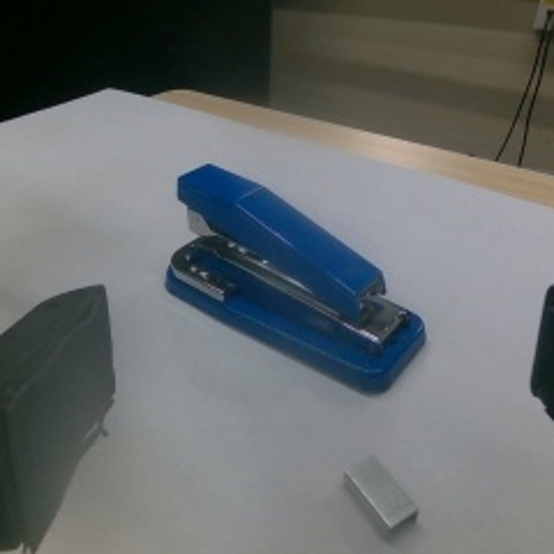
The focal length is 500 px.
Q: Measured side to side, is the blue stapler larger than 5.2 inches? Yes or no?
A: No.
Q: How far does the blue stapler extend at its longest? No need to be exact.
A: About 5 inches.
